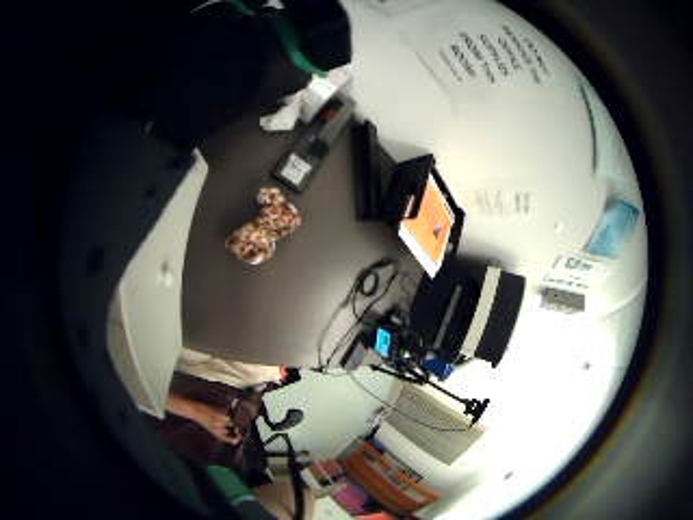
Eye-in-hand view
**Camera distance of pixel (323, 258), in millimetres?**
It's 422 mm away.

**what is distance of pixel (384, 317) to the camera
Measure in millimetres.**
The camera is 593 mm from pixel (384, 317).

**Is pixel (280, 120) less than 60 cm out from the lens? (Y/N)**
Y

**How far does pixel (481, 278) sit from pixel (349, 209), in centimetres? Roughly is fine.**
~116 cm

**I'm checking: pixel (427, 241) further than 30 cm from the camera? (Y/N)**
Y

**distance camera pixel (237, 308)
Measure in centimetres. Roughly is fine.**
About 30 cm.

